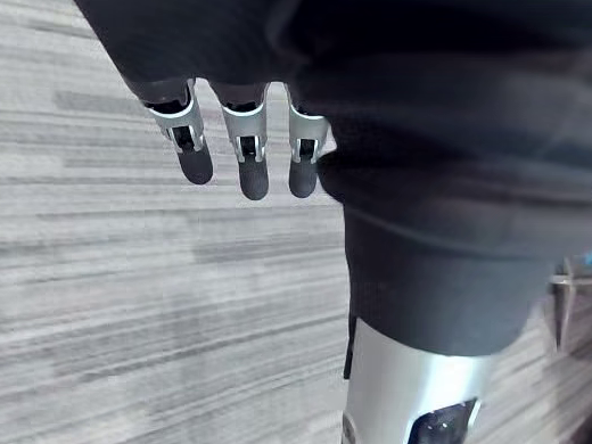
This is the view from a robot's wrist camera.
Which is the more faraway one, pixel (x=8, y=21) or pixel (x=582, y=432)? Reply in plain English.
The farther one is pixel (x=582, y=432).
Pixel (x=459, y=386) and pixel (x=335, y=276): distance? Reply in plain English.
I get 27.4 inches.
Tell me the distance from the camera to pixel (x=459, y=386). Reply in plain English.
Close to 2.4 inches.
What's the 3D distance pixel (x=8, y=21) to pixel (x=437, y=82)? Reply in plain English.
approx 27.9 inches
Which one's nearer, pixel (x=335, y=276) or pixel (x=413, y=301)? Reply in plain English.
Pixel (x=413, y=301).
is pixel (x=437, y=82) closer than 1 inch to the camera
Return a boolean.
False
